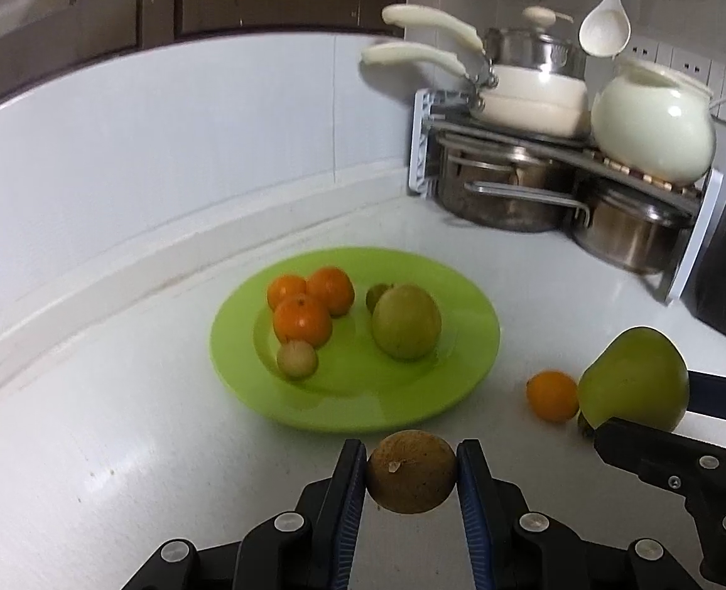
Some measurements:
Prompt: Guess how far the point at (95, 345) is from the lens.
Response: Approximately 304 mm.

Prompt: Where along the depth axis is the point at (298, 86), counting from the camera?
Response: Approximately 404 mm.

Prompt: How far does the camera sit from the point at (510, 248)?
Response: Approximately 444 mm.

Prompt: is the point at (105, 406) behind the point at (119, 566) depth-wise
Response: Yes.

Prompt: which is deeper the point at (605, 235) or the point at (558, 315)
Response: The point at (605, 235).

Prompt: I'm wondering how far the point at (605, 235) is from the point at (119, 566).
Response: Approximately 565 mm.

